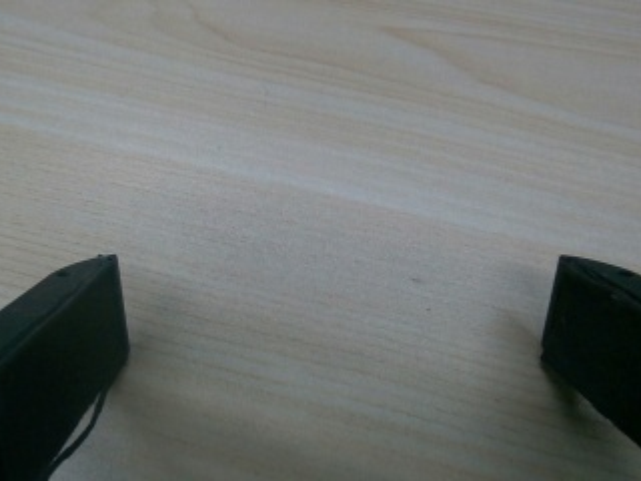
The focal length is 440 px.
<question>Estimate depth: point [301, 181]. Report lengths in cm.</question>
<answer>I'd estimate 12.6 cm.</answer>
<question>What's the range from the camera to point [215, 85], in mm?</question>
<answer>Roughly 139 mm.</answer>
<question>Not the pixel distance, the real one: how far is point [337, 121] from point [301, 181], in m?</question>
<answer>I get 0.025 m.</answer>
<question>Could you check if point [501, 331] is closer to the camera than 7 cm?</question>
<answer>no</answer>
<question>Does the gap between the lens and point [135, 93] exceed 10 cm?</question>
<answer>yes</answer>
